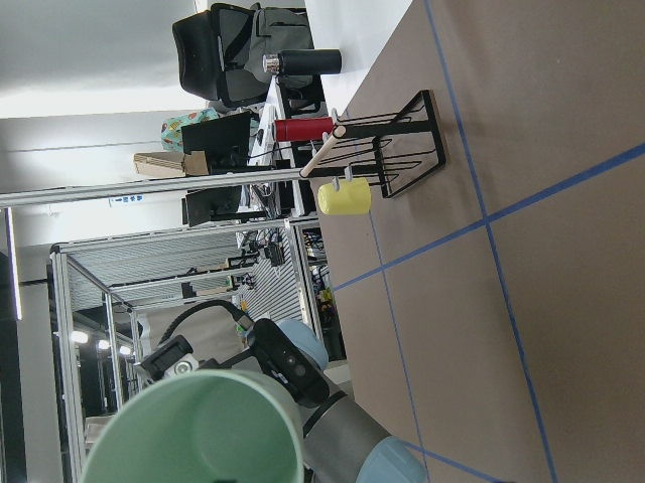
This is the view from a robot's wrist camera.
Out of the surface at x=587, y=111 and the surface at x=285, y=57, closest to the camera is the surface at x=587, y=111.
In camera coordinates, the surface at x=410, y=357 has a depth of 0.99 metres.
Of the surface at x=283, y=130 and the surface at x=482, y=219, the one with the larger depth is the surface at x=283, y=130.
Looking through the camera, the surface at x=353, y=299 is about 1.28 metres away.
In the real scene, the surface at x=587, y=111 and the surface at x=410, y=357 are separated by 0.64 metres, point to point.
From the look of it, the surface at x=289, y=291 is 2.20 metres from the camera.
